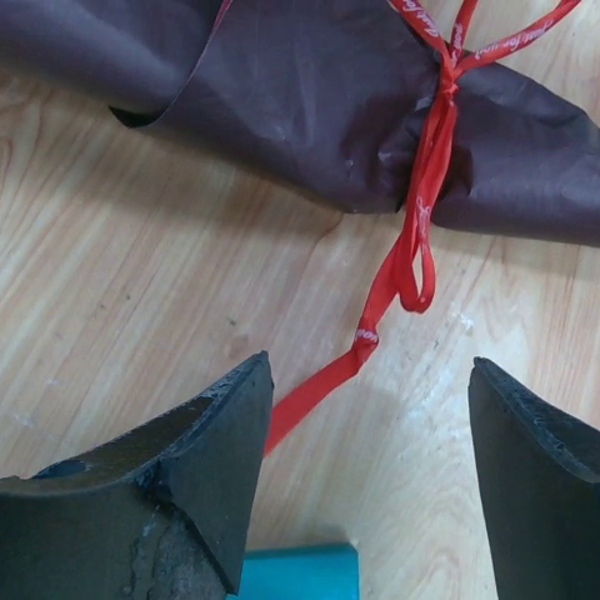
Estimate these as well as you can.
Is my end effector aligned on the thin red ribbon inside 0.018m? (yes/no) -> yes
Is my end effector aligned on the dark maroon paper cone near column 309, row 75 inside 0.022m? (yes/no) -> no
Measure how far the teal block is from the gripper's fingertips. In m, please. -> 0.07
Please estimate how far the thin red ribbon lies ahead of the gripper tips along its pointing axis. In m, please. -> 0.03
Would moving the gripper 0.1m in its pointing direction leave it still before the dark maroon paper cone near column 309, row 75? (yes/no) -> no
